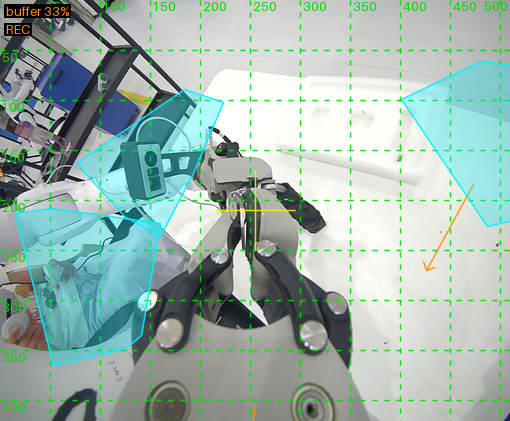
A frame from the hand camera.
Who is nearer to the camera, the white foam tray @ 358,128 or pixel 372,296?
pixel 372,296
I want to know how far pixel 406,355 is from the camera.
roughly 296mm
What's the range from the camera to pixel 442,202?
roughly 329mm
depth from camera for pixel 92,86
roughly 914mm
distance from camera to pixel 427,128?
roughly 340mm
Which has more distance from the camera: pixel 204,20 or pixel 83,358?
pixel 204,20
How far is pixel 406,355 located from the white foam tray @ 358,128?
roughly 446mm
